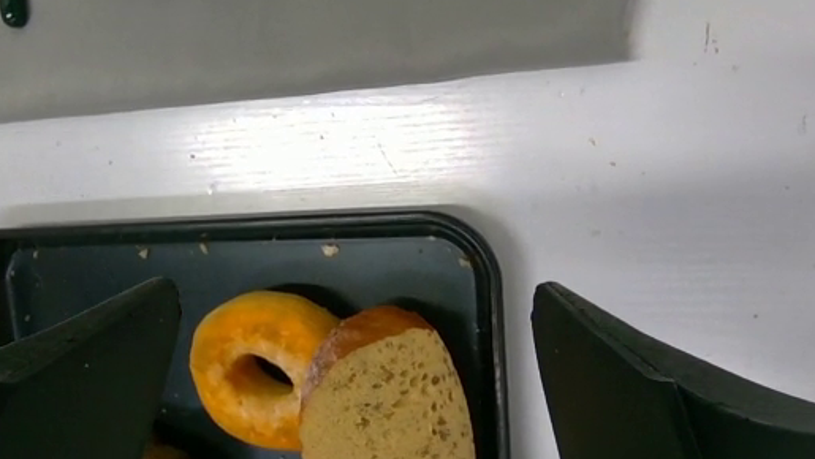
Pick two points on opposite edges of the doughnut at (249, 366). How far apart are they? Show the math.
Actual span ≈ 8.4 cm
Edges: (233, 436), (277, 291)
Span in pixels = √((277 − 233)² + (436 − 291)²) = 152 px
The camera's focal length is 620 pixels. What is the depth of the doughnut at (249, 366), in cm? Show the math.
Distance = focal length × actual span / span in pixels = 620 × 8.4 / 152 = 34.3 cm
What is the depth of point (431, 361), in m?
0.298
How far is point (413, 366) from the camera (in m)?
0.295
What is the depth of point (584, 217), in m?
0.299
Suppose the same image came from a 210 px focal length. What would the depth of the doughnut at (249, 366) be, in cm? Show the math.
Distance = focal length × actual span / span in pixels = 210 × 8.4 / 152 = 11.6 cm
